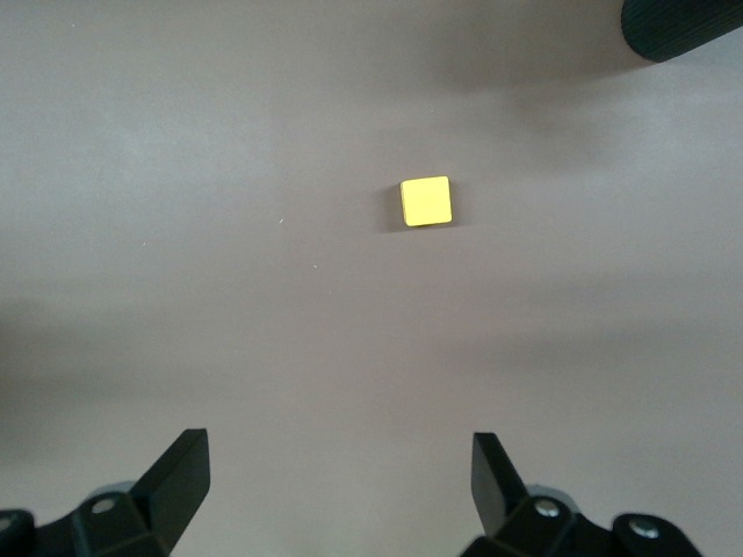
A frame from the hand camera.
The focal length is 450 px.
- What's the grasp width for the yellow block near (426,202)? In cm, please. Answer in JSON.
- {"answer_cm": 5.0}
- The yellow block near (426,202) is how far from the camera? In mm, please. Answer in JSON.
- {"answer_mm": 485}
